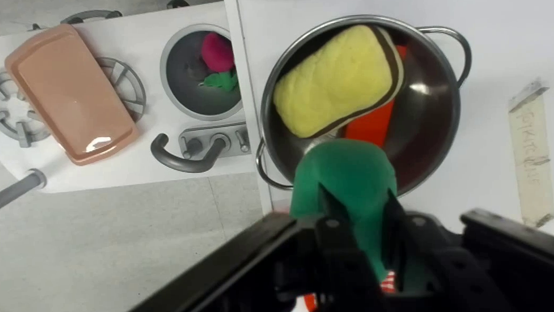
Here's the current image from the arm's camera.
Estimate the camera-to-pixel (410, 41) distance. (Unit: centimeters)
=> about 22.6 cm
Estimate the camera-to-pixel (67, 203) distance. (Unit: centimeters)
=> about 128.8 cm
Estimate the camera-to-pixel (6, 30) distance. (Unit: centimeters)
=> about 115.1 cm
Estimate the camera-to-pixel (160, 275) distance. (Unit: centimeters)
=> about 135.3 cm
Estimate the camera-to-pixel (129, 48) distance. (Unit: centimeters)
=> about 66.8 cm
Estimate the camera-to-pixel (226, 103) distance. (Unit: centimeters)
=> about 69.1 cm
